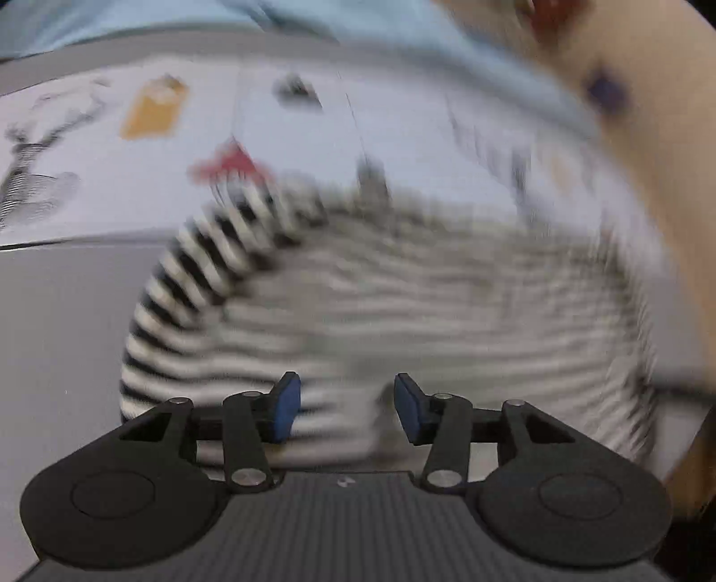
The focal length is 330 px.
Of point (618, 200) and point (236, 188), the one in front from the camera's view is point (236, 188).
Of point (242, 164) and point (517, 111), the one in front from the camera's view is point (242, 164).
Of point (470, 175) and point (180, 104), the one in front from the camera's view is point (180, 104).
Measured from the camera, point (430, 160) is 0.347 metres away.
